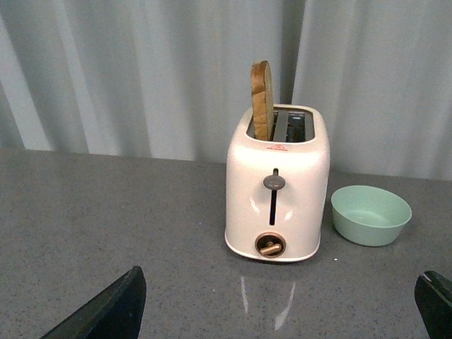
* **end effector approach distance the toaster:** 25.9 cm.
